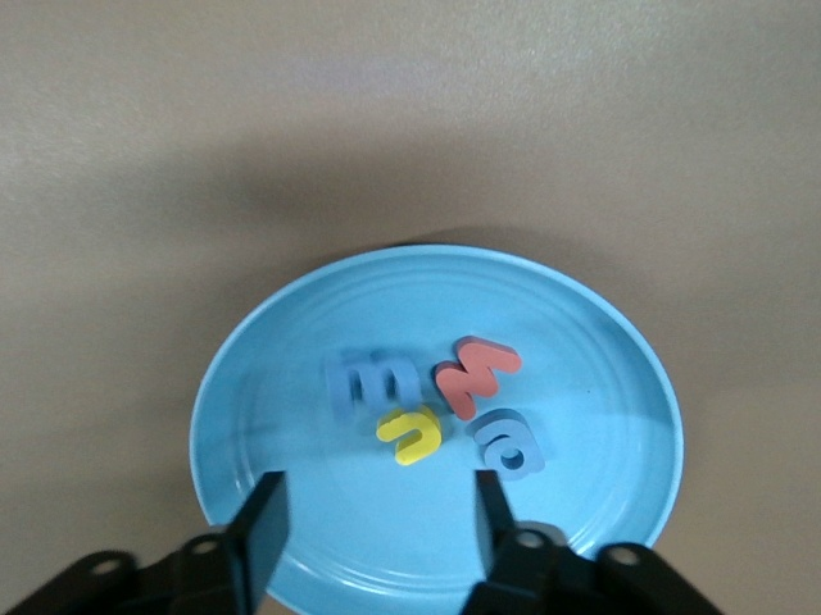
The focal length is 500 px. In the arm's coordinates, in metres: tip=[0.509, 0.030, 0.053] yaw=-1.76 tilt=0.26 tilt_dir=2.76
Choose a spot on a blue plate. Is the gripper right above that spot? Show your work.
Blue plate: pixel (382, 531)
Where the gripper would land: (391, 416)
Gap right in the image ≈ -0.005 m
Gap up in the image ≈ -0.067 m
Image right, in the arm's axes = (cos(yaw), sin(yaw)) = (cos(-1.76), sin(-1.76)) = (-0.188, -0.982)
Image up, in the arm's axes = (-sin(yaw), cos(yaw)) = (0.982, -0.188)
Move = gap right × image right + gap up × image up = -0.005 × (-0.188, -0.982) + (-0.067) × (0.982, -0.188) = (-0.065, 0.018) m
Goal = tip + move = (0.509, 0.030) + (-0.065, 0.018) = (0.444, 0.048) m
Distance to move = √((-0.065)² + 0.018²) = 0.067 m
Lined up (within 0.02 m)? 0.067 ≥ 0.02, so no
